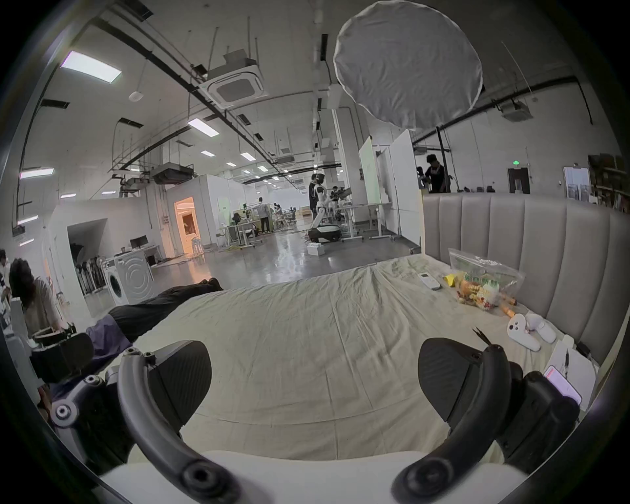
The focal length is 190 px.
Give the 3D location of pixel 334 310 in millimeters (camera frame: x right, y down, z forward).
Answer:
(68, 211, 654)

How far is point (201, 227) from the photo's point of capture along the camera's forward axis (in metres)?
6.31

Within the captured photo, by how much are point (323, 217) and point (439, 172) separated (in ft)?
8.96

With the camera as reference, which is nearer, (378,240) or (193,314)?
(193,314)

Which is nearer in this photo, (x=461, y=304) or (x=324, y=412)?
(x=324, y=412)

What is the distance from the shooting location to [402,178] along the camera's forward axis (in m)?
2.71

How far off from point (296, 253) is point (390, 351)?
3.39m

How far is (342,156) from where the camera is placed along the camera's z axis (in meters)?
5.39

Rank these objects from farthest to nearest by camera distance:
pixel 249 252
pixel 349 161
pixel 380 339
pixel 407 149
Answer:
pixel 349 161
pixel 249 252
pixel 407 149
pixel 380 339

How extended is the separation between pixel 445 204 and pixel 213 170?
324.60 inches

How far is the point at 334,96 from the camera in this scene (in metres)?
3.38

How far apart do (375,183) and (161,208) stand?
7653 mm

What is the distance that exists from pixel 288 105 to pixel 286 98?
0.32 m

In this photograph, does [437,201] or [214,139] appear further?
[214,139]

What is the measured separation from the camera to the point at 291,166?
7104 millimetres

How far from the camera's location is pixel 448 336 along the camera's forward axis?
0.39 metres

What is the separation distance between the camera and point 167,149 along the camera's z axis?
4.78 metres

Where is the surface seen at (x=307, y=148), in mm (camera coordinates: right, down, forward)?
(-323, -4317, 7016)

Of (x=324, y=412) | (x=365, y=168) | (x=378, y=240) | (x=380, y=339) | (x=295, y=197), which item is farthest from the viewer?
(x=295, y=197)

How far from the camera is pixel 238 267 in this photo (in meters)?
3.52

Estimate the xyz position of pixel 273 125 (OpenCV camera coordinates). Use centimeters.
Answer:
(-166.9, -500.1, 616.5)

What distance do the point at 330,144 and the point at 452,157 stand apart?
5.17m

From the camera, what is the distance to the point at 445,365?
0.202 ft
